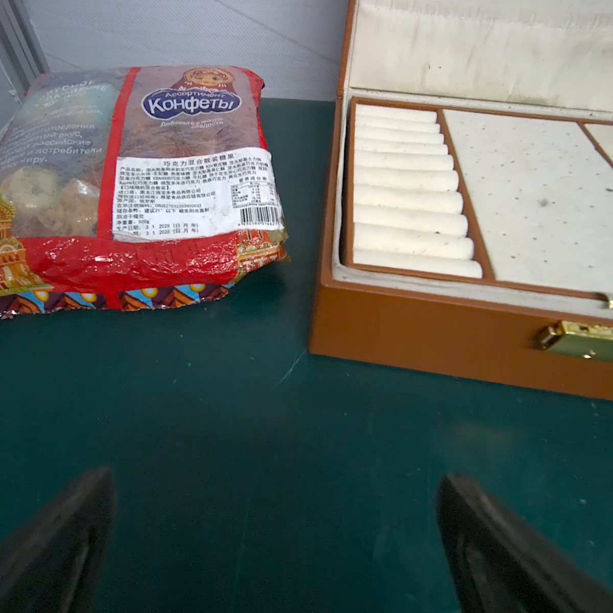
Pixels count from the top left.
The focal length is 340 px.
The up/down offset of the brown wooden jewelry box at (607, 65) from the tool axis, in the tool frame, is 114 mm up.
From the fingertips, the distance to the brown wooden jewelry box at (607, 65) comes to 330 mm.
